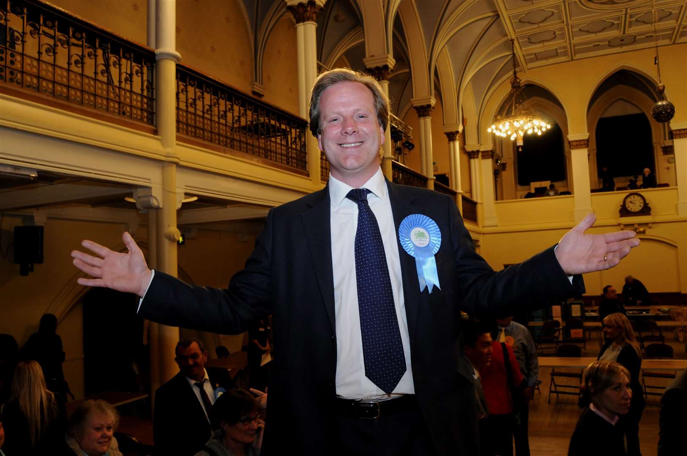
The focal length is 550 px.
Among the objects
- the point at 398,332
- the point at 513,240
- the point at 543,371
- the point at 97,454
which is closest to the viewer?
the point at 398,332

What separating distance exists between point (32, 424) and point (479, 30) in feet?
58.2

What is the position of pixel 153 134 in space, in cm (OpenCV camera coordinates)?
(-217, -107, 626)

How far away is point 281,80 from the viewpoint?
16.0m

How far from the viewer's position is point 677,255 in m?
18.8

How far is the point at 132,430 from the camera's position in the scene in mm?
7051

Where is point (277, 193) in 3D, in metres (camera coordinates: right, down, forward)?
(-1.03, -0.53, 8.53)

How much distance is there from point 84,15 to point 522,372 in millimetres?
9147

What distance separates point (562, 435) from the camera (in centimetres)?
726

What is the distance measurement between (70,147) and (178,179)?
5.12 feet

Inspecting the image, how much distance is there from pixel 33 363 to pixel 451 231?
370cm

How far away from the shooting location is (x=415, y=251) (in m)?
1.70

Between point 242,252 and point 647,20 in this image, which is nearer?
point 242,252

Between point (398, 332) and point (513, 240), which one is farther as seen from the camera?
point (513, 240)

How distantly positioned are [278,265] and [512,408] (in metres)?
3.72

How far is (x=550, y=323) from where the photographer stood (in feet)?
39.5

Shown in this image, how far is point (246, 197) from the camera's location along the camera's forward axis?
776cm

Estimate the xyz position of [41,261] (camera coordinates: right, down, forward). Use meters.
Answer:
(-4.63, 0.52, 8.42)

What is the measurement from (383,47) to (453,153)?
7.42 meters

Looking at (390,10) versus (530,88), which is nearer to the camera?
(390,10)

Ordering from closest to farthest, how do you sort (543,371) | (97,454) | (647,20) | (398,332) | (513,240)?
1. (398,332)
2. (97,454)
3. (543,371)
4. (647,20)
5. (513,240)

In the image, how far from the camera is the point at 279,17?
580 inches

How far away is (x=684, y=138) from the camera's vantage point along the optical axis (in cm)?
1908
